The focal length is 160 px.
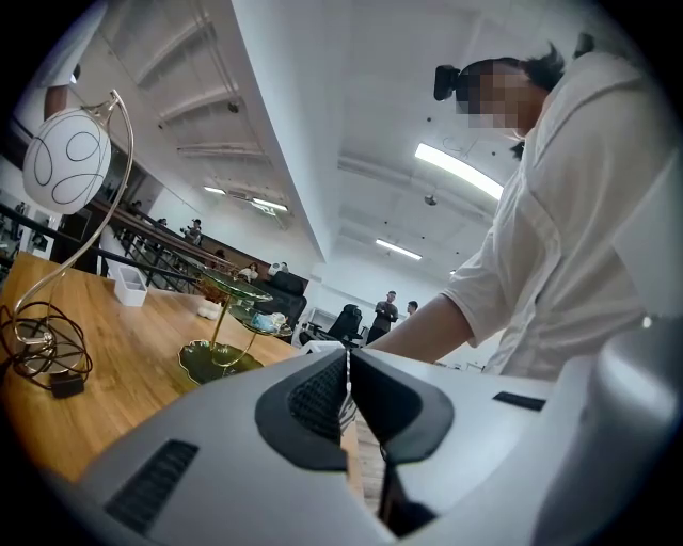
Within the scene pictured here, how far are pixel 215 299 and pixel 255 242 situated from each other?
16.605 ft

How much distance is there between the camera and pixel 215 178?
423.9cm

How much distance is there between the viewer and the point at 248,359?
1.420 ft

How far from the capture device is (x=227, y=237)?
15.969 ft

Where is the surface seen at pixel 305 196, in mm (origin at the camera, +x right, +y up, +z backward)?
(-552, 1104, -2206)

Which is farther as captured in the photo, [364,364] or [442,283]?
[442,283]

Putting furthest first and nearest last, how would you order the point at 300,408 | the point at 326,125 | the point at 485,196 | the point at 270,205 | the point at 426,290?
the point at 426,290 → the point at 270,205 → the point at 485,196 → the point at 326,125 → the point at 300,408

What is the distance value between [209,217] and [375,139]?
6.187m

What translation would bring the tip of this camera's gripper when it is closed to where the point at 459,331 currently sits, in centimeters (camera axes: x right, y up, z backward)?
(19.6, -5.1, -12.9)

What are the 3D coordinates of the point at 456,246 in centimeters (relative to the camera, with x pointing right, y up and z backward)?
(287.3, 64.0, -360.8)

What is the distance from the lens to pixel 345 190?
133.53 inches

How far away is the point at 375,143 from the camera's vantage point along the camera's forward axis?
2145 millimetres

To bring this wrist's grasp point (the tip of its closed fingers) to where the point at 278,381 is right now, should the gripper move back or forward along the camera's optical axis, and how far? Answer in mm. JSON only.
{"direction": "back", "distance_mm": 46}

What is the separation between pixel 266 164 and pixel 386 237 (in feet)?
12.188

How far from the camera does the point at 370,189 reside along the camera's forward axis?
311.4cm

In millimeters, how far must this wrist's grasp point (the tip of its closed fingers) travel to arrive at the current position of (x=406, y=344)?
194

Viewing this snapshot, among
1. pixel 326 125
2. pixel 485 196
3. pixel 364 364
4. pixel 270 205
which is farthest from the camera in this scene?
pixel 270 205

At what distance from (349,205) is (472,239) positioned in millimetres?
3052

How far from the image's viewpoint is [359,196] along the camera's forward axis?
3.430m

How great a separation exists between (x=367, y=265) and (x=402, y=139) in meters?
3.596

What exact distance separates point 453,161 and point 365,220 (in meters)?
2.898

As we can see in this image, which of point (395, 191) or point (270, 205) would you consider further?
point (270, 205)

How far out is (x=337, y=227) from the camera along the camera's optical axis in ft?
15.383

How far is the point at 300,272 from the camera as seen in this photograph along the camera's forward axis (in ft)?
16.172

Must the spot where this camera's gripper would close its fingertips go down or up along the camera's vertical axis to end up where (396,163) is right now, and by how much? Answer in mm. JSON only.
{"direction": "up", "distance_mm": 1896}

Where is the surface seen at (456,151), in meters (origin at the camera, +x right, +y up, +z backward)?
(1.385, 1.479, -1.469)

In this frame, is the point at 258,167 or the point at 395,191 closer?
the point at 395,191
